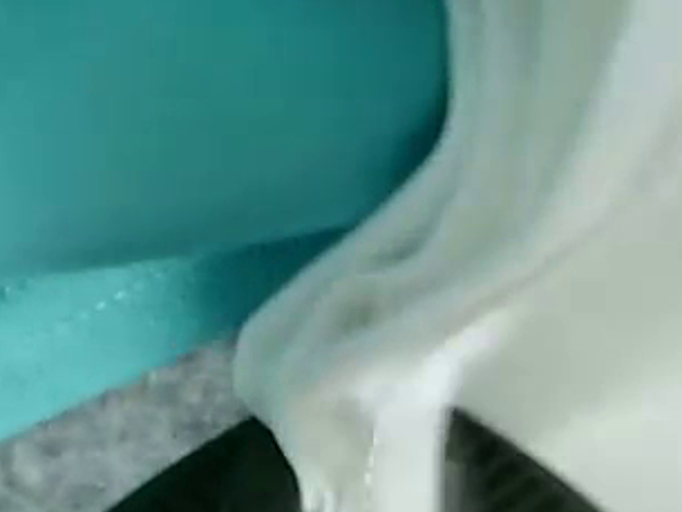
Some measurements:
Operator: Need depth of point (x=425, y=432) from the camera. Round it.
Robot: 13 cm.
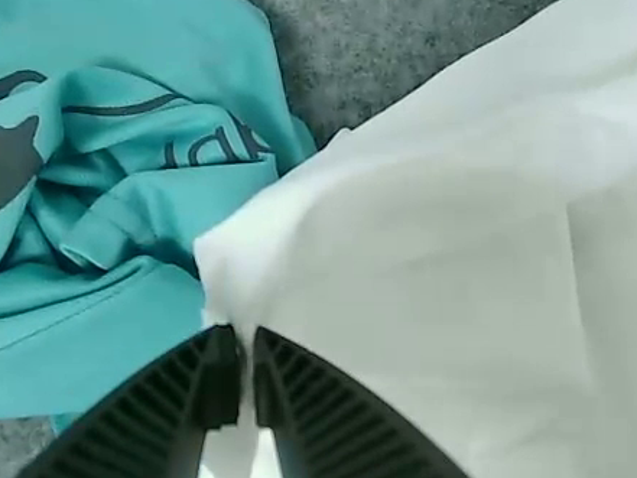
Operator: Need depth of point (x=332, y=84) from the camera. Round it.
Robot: 19 cm.
